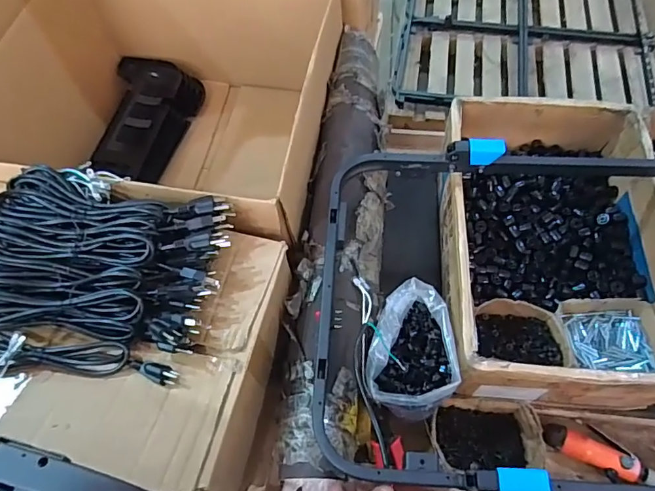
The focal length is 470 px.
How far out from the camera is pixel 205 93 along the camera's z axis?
1.17 m

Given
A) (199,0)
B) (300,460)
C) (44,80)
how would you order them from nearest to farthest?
(300,460), (44,80), (199,0)

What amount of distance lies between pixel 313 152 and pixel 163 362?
0.44 meters

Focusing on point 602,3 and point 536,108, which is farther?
point 602,3

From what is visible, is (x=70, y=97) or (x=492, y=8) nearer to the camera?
(x=70, y=97)

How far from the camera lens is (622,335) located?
30.75 inches

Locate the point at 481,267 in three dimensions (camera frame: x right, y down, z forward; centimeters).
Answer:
(28.5, 4.2, 85.3)

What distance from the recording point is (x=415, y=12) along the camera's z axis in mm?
2222

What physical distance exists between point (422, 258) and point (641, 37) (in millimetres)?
1869

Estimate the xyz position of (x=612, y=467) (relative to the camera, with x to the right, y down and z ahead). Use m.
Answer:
(0.449, 0.351, 0.714)

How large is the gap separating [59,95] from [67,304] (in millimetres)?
583

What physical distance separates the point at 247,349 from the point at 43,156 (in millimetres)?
664

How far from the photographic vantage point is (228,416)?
0.56 m

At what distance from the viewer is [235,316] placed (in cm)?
63.0

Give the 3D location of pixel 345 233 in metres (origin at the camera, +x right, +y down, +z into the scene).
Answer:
(0.029, -0.018, 0.724)

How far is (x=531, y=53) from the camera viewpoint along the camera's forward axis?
2053mm

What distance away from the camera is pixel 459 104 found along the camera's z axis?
2.867 ft

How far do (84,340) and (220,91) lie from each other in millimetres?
745

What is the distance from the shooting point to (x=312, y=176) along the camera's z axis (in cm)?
84.0

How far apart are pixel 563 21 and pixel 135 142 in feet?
6.93

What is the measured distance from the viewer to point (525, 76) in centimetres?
198.0

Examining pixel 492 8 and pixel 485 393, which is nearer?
pixel 485 393

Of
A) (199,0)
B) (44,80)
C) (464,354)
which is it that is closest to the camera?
(464,354)
